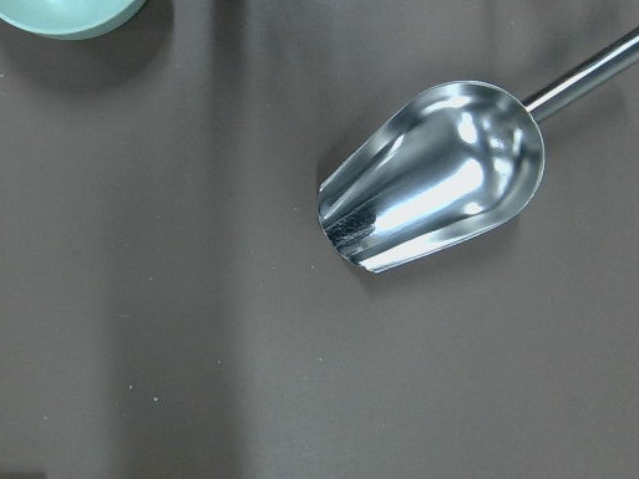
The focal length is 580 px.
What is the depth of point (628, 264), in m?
0.39
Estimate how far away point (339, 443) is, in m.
0.39
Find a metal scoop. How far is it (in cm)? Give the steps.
Location: (452, 167)
Opposite edges: (464, 80), (519, 210)
Size in the image = sqrt((519 - 464)^2 + (210 - 80)^2) = 141 px
True size: about 9.1 cm
Distance = focal length * true size / size in the image = 580 * 9.1 / 141 = 37.4 cm
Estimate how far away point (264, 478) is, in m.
0.39
